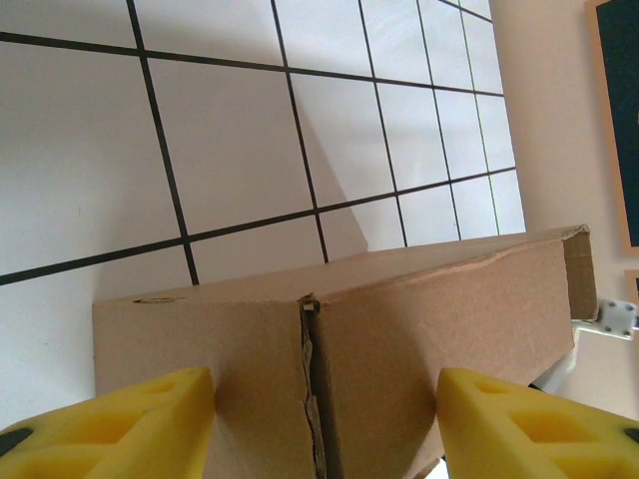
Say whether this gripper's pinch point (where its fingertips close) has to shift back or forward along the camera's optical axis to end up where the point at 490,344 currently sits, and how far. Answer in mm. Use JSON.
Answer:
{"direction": "forward", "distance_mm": 26}

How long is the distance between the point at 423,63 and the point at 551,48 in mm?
254

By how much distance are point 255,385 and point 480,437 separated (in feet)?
0.148

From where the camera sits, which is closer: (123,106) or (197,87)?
(123,106)

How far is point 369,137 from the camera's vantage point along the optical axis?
33.0 centimetres

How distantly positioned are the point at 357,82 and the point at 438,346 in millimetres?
274

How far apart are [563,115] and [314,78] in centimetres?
41.7

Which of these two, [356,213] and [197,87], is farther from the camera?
[356,213]

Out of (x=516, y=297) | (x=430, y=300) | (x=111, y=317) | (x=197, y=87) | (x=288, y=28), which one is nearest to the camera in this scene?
(x=430, y=300)

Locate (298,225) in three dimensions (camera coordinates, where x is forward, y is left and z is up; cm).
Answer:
(26.9, 1.3, 1.1)

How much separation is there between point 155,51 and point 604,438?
239mm

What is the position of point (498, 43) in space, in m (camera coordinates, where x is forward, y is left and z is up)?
(0.564, -0.261, 0.286)

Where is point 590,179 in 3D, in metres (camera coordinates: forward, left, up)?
(0.525, -0.366, 0.084)

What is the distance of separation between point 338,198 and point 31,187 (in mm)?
191

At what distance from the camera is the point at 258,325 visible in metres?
0.084

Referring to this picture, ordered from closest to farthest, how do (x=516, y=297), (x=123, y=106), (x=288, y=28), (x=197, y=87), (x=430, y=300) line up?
(x=430, y=300) < (x=516, y=297) < (x=123, y=106) < (x=197, y=87) < (x=288, y=28)

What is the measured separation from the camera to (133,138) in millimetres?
198

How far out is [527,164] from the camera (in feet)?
1.872

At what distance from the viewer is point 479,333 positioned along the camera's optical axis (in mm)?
115

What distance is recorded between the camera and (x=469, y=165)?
1.479 feet

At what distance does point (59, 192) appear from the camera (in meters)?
0.175

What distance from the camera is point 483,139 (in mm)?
484

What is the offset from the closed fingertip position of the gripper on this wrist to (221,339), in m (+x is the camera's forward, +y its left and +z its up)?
(0.000, 0.024, 0.011)

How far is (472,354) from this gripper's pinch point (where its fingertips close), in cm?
4.6

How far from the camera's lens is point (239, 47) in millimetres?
246

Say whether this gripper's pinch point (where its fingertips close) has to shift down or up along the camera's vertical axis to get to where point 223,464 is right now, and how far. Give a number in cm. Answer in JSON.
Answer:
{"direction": "down", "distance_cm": 2.1}

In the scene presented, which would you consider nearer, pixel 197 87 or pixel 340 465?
pixel 340 465
